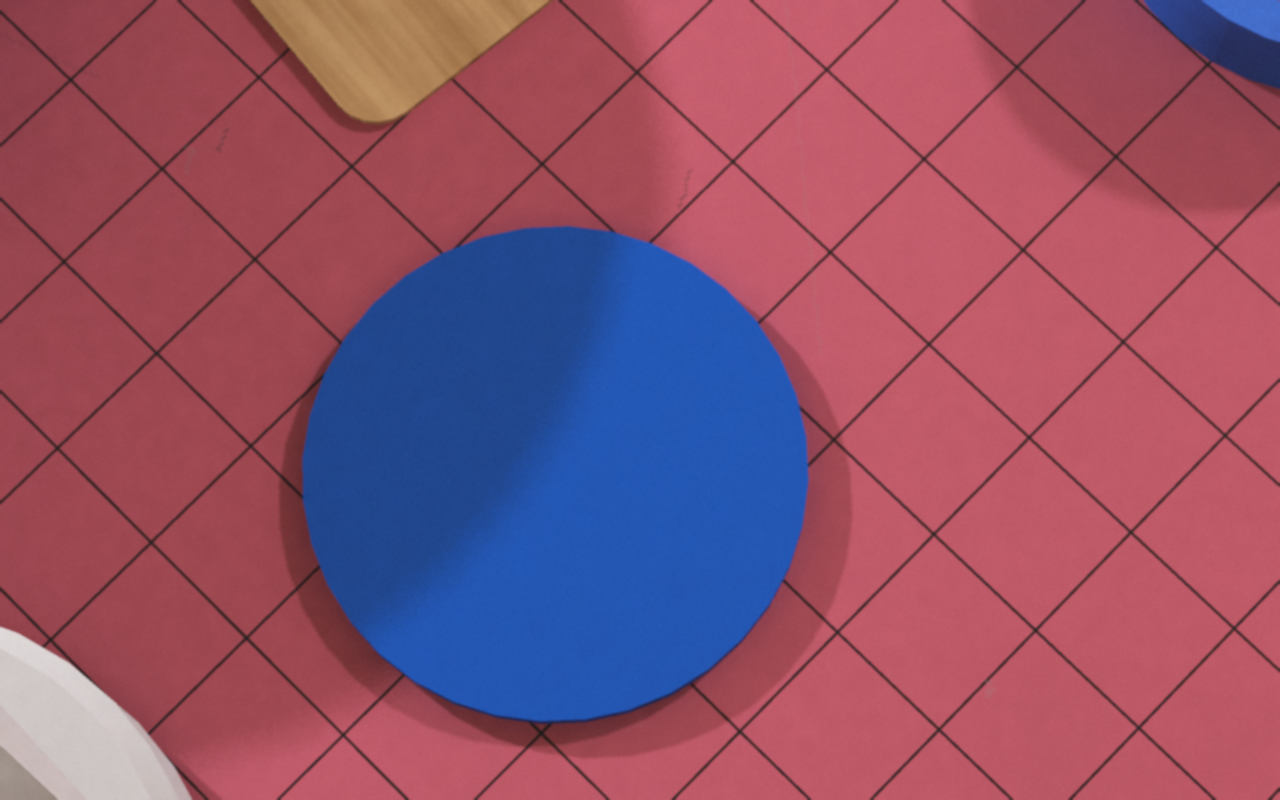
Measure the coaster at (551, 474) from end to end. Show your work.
True span: about 9.6 cm
Edges: (305, 443), (804, 506)
Apparent span = sqrt((804 - 305)^2 + (506 - 443)^2) = 503 px
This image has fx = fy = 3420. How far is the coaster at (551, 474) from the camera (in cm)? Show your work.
Distance = focal length * true span / apparent span = 3420 * 9.6 / 503 = 65.3 cm
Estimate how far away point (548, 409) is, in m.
0.655
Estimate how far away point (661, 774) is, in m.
0.642
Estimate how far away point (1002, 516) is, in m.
0.652
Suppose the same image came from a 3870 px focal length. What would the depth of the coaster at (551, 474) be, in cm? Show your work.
Distance = focal length * true span / apparent span = 3870 * 9.6 / 503 = 73.9 cm
